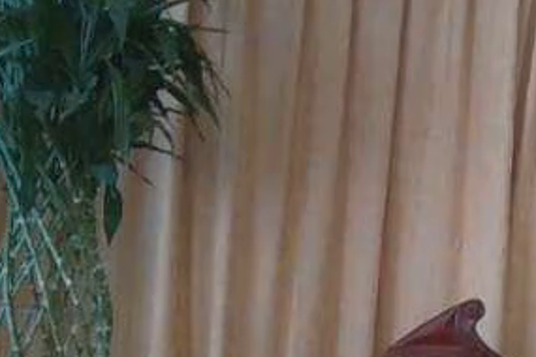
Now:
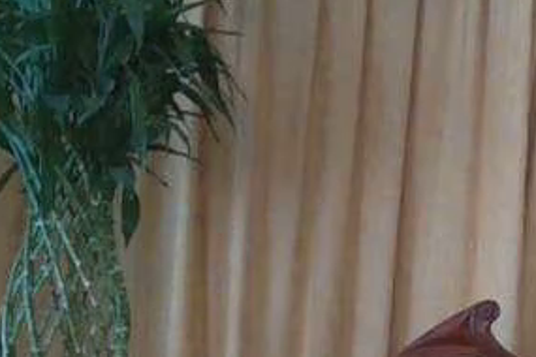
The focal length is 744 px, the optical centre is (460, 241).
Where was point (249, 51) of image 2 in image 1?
[233, 49]
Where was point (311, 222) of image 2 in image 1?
[296, 221]
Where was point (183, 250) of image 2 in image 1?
[166, 249]
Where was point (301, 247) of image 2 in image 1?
[286, 245]
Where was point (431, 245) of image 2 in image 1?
[416, 244]
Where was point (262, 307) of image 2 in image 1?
[246, 306]
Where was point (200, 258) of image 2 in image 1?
[183, 256]
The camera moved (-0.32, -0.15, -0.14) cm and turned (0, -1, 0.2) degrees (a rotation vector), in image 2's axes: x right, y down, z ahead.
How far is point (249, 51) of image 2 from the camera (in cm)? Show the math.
Match in image 1: (233, 49)
Lens distortion: small
Without the rotation = (233, 49) rotated by (0, 1, -0.2) degrees = (246, 51)
Disparity in x = 246 - 249 = -3 px, too small to triangulate
Depth by eye ≈ 244.6 cm
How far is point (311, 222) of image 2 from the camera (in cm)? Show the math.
Match in image 1: (296, 221)
Lens distortion: small
Without the rotation = (296, 221) rotated by (0, 1, -0.2) degrees = (309, 222)
Disparity in x = 309 - 311 = -2 px, too small to triangulate
Depth by eye ≈ 243.0 cm
